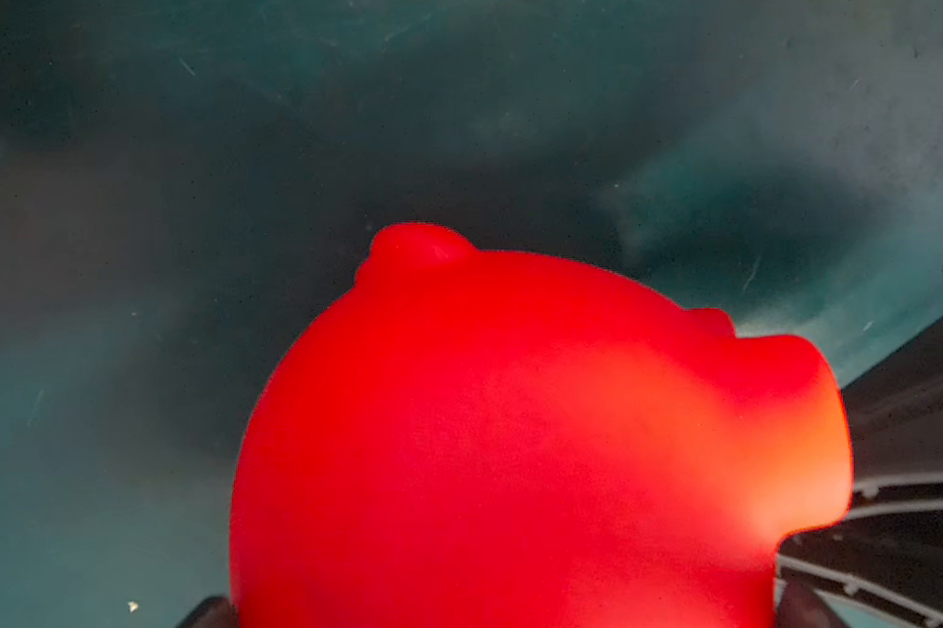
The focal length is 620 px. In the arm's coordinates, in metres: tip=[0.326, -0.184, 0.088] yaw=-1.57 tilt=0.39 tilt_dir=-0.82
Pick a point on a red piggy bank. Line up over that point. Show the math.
Red piggy bank: at (534, 466)
Where the gripper would land: (504, 574)
Error right in the image ≈ 0.004 m
Error up in the image ≈ 0.019 m
Image right, in the arm's axes = (cos(yaw), sin(yaw)) = (cos(-1.57), sin(-1.57)) = (0.001, -1.000)
Image up, in the arm's axes = (-sin(yaw), cos(yaw)) = (1.000, 0.001)
Move = error right × image right + error up × image up = 0.004 × (0.001, -1.000) + 0.019 × (1.000, 0.001) = (0.019, -0.004) m
Goal = tip + move = (0.326, -0.184) + (0.019, -0.004) = (0.345, -0.188) m
Distance to move = √(0.019² + (-0.004)²) = 0.019 m
Lined up before moving (within 0.02 m)? 0.019 < 0.02, so yes
